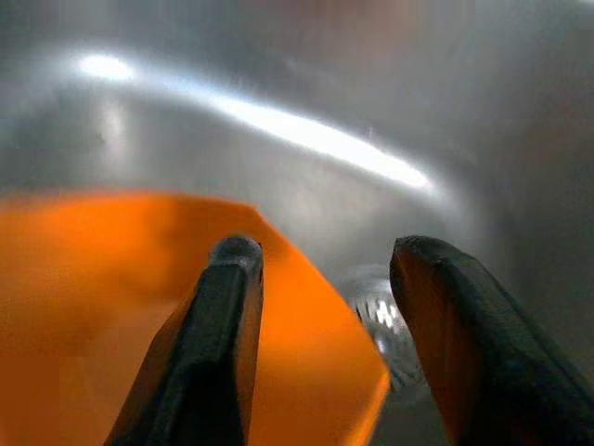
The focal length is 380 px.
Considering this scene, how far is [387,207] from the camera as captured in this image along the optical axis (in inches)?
12.33

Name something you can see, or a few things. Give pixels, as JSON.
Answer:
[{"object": "drain", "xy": [381, 320]}]

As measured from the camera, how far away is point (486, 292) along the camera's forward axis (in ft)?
0.22

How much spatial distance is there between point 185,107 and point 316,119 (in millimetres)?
108

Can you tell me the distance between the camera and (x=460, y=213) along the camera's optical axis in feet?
0.99

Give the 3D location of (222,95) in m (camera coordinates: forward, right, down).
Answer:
(0.309, -0.061, -0.101)

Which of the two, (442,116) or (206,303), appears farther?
(442,116)

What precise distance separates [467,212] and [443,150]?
0.05m

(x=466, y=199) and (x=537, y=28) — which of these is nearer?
(x=537, y=28)

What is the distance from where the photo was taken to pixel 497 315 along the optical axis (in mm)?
62

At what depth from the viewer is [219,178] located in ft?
0.95

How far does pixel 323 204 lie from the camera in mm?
302

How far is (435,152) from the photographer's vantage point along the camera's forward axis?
30.3cm

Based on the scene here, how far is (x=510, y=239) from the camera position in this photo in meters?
0.27

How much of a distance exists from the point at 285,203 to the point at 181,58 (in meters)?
0.14

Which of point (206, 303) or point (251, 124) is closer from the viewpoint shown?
point (206, 303)

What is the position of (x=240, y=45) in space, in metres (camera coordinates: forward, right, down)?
(0.281, -0.041, -0.129)

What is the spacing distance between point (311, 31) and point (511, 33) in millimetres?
127
